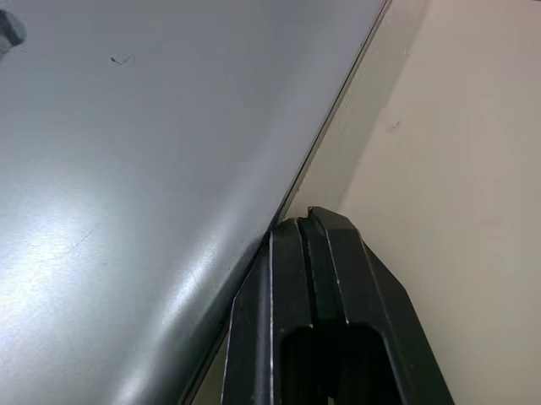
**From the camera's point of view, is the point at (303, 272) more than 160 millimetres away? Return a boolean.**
False

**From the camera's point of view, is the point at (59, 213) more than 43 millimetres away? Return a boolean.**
True

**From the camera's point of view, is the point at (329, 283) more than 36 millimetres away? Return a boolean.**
True

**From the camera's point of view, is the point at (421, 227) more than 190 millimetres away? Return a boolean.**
False

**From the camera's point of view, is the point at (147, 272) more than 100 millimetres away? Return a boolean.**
False

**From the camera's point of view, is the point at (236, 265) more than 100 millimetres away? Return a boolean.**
False

